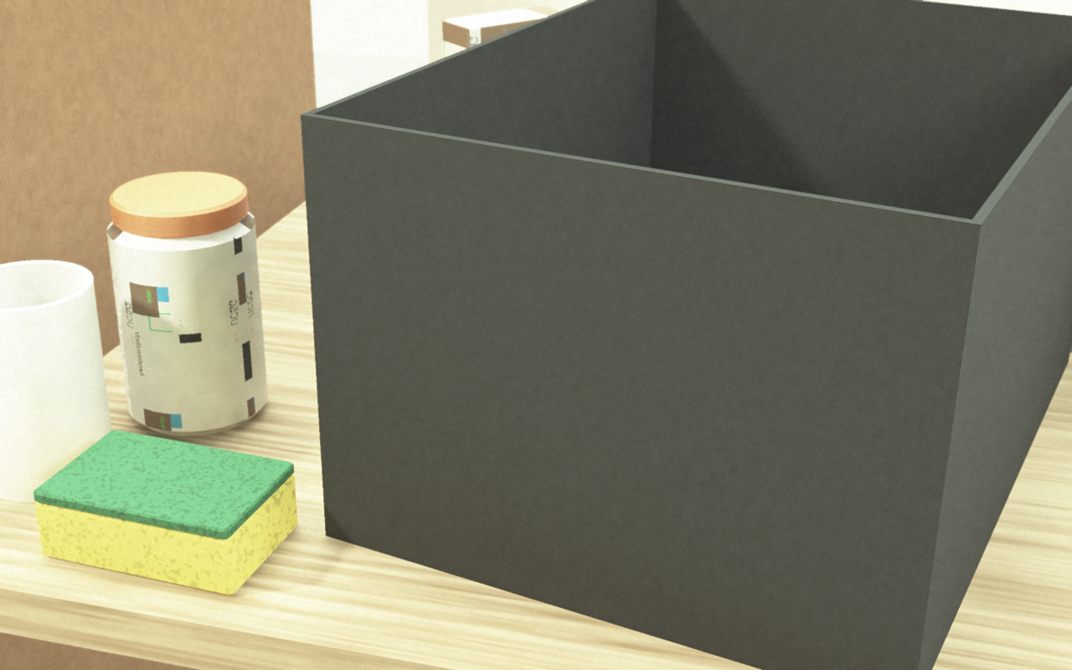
Which one's nearer, the sponge at [167, 511] or the jar at [188, 302]? the sponge
farther from camera: point [487, 512] than point [922, 131]? Reply YES or NO. NO
Could you estimate how far point [718, 99] is from the camera? 0.982 m
which is nearer, point [1053, 622] or point [205, 409] point [1053, 622]
Depth reading at point [805, 569]? 0.614 m
Checking: how far is point [840, 610] from my camera right now? 0.613 m
